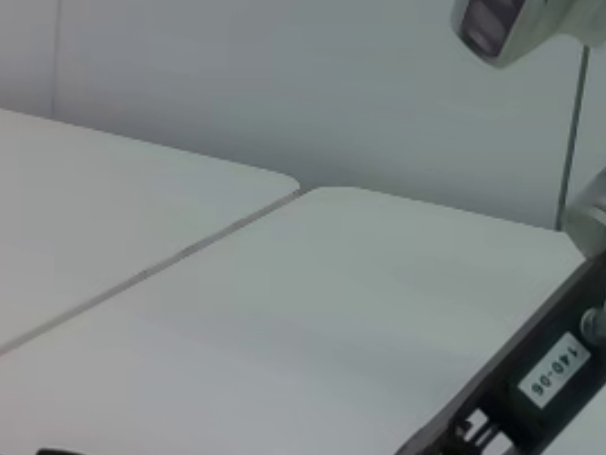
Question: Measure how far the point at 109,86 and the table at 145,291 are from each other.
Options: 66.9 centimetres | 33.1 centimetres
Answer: 33.1 centimetres

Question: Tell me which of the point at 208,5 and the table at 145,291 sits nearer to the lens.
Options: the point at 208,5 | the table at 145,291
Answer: the table at 145,291

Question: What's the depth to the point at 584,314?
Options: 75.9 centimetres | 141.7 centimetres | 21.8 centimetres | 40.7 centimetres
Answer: 40.7 centimetres

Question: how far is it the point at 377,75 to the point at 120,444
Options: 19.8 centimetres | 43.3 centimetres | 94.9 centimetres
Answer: 43.3 centimetres

